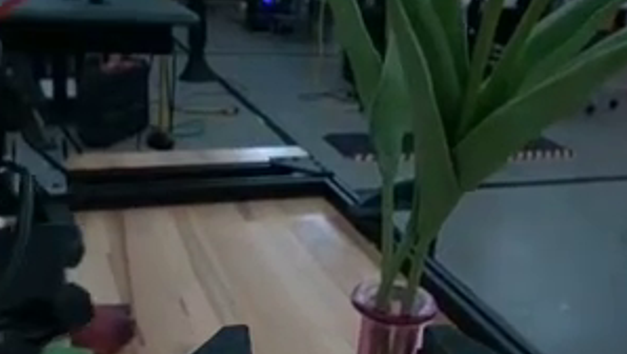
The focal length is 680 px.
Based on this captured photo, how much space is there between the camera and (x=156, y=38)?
1046 millimetres

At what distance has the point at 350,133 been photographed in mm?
3778

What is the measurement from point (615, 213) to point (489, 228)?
0.658m

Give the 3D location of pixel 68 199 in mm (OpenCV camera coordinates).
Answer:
(-243, 22, 663)

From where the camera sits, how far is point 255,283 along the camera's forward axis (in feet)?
1.855

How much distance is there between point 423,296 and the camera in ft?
0.895

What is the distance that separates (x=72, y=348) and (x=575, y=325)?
197.6 centimetres

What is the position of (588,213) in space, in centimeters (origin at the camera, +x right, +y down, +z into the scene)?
(119.1, 16.5, 302.6)

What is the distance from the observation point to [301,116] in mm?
4009

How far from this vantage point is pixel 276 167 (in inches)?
31.48

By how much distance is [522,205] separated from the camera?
3.056 metres

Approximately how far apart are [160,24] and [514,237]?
2.032 metres

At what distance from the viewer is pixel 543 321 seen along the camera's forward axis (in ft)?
6.989

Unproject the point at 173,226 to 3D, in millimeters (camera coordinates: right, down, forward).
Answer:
(-137, 49, 660)

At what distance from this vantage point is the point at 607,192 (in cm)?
327.5
